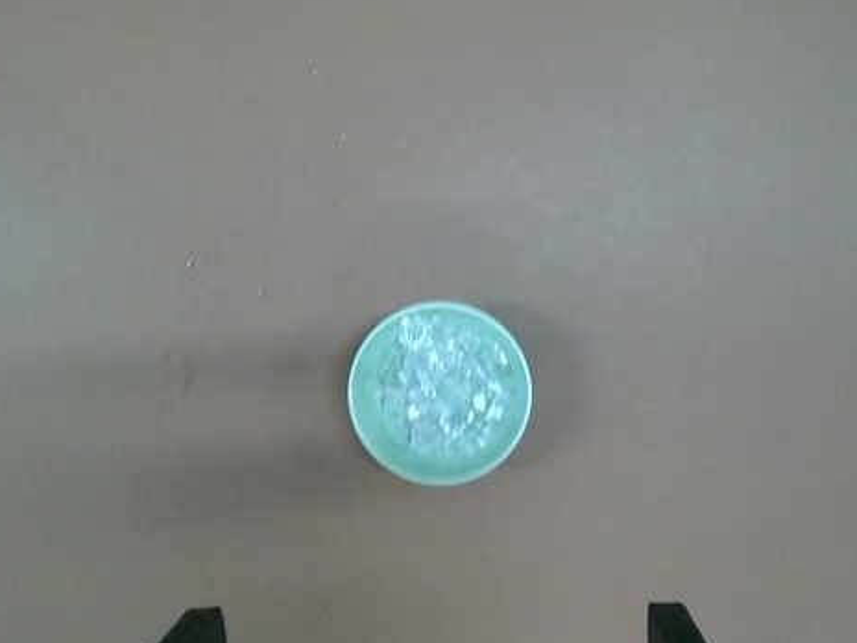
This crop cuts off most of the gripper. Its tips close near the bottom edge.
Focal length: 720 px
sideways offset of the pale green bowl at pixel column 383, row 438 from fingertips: left 6.3 cm
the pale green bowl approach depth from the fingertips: 38.3 cm
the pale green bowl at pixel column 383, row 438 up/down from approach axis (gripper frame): down 4.7 cm
